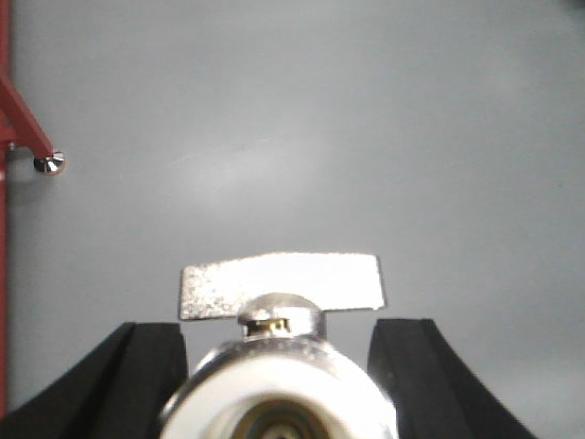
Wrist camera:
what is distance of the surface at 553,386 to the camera 111 cm.
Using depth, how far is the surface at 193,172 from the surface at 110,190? 21 cm.
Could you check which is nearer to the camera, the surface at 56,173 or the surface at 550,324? The surface at 550,324.
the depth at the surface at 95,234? 134 cm.
